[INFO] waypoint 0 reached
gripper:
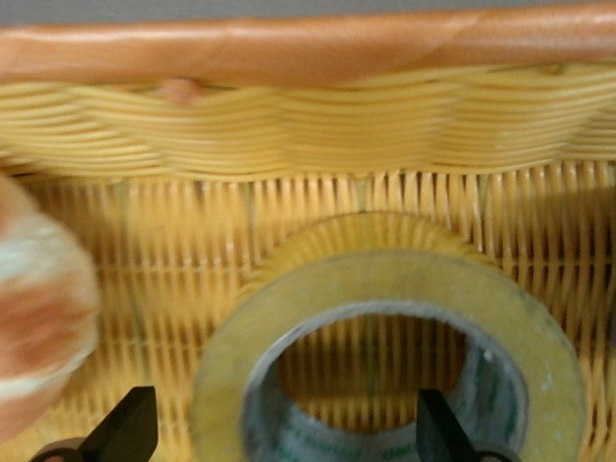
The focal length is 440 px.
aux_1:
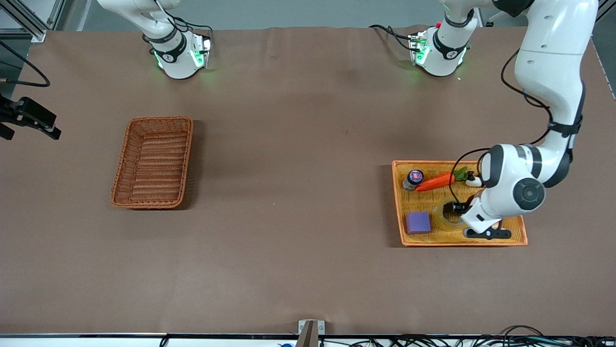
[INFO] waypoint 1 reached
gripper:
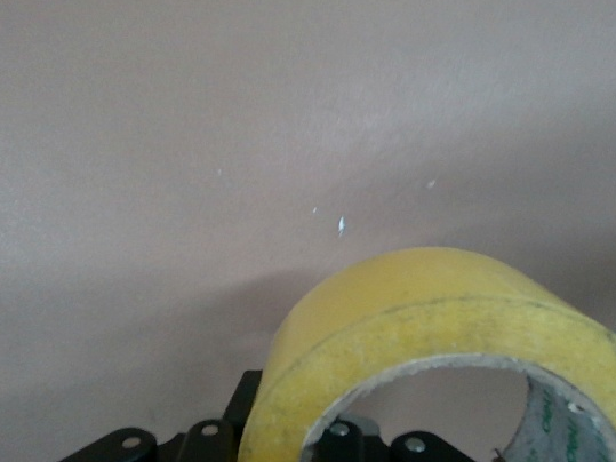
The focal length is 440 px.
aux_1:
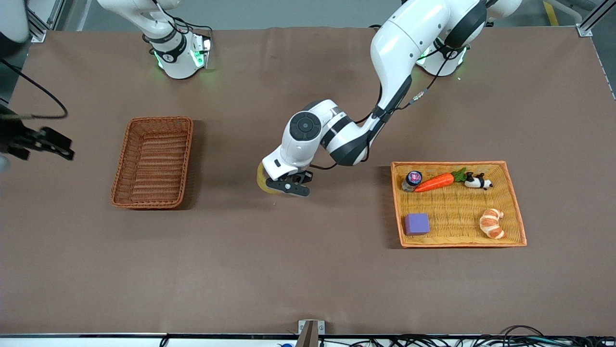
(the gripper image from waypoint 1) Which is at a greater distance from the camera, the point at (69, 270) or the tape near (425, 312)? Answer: The point at (69, 270).
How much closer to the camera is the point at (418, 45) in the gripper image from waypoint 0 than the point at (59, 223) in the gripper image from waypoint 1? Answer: 12.3cm.
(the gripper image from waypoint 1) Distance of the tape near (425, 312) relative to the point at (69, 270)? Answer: 19.2cm.
